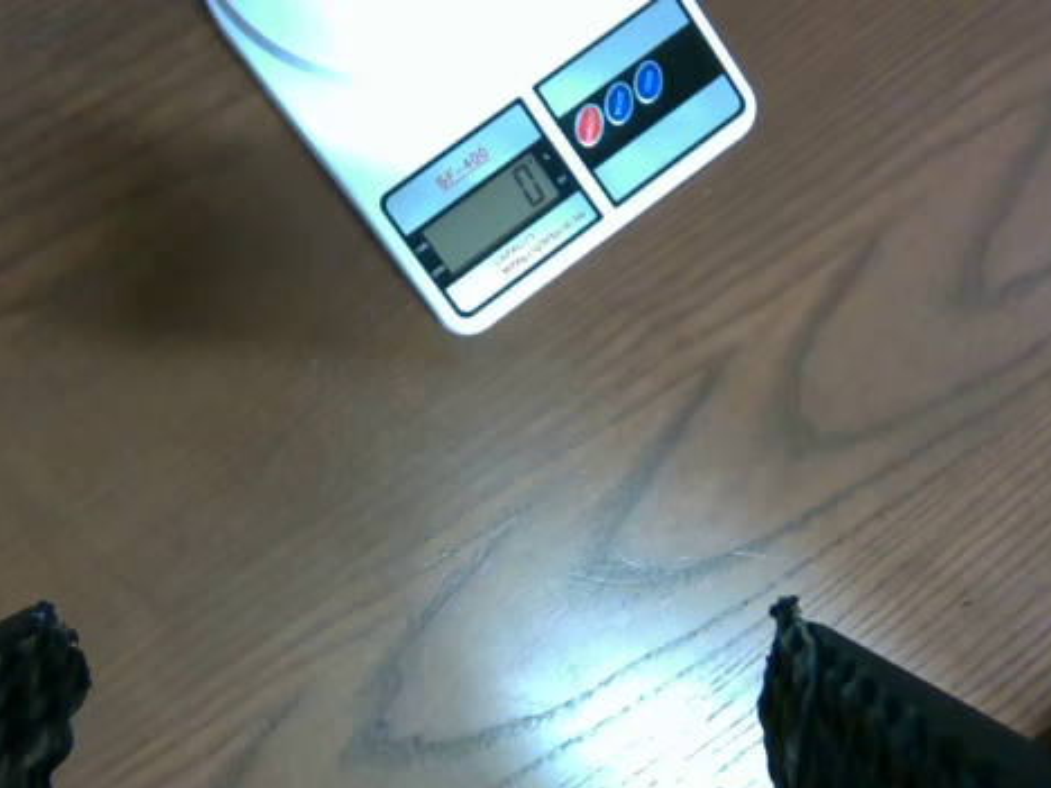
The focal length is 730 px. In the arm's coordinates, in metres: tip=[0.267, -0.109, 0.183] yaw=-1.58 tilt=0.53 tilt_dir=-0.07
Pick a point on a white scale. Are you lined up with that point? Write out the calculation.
White scale: at (506, 120)
Spot straight below the gripper: (411, 527)
Error right in the picture: about 0.034 m
Error up in the picture: about 0.154 m
Picture right, in the arm's axes = (cos(yaw), sin(yaw)) = (cos(-1.58), sin(-1.58)) = (-0.009, -1.000)
Picture up, in the arm's axes = (-sin(yaw), cos(yaw)) = (1.000, -0.009)
Move = error right * picture right + error up * picture up = 0.034 * (-0.009, -1.000) + 0.154 * (1.000, -0.009) = (0.154, -0.035) m
New position = tip + move = (0.267, -0.109) + (0.154, -0.035) = (0.421, -0.144) m
Length of the move = sqrt(0.154^2 + (-0.035)^2) = 0.158 m
Lined up (within 0.02 m)? 0.158 >= 0.02, so no
